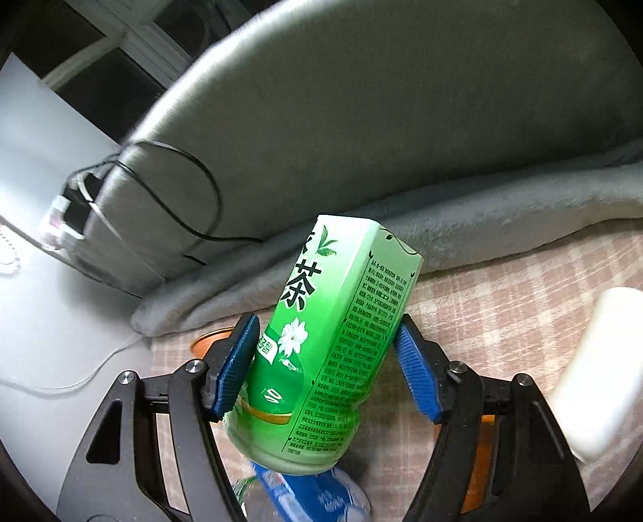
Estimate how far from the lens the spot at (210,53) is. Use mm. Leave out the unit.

95

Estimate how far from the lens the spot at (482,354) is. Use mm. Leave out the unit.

147

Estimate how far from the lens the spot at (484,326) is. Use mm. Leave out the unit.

154

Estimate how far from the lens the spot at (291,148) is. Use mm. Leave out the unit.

133

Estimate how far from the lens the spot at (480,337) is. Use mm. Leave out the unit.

152

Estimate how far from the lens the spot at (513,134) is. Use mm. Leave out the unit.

110

